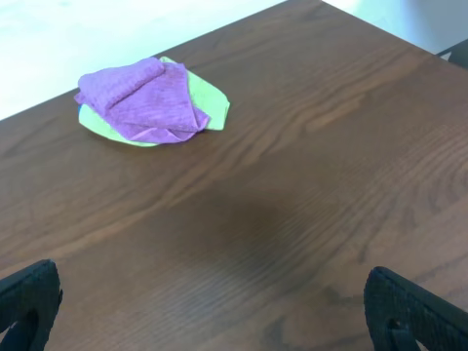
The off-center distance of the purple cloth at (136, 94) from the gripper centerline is 10.8 centimetres left.
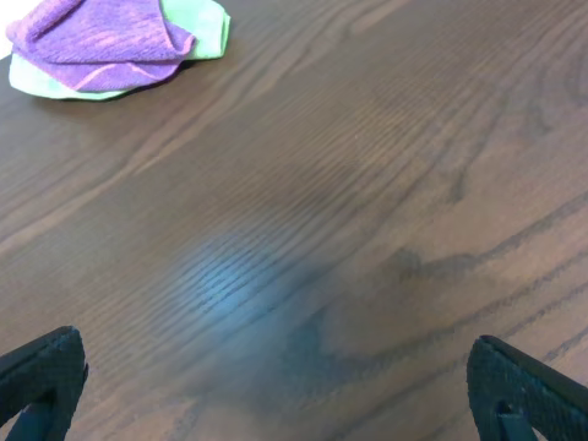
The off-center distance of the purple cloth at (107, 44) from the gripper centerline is 14.7 centimetres left.
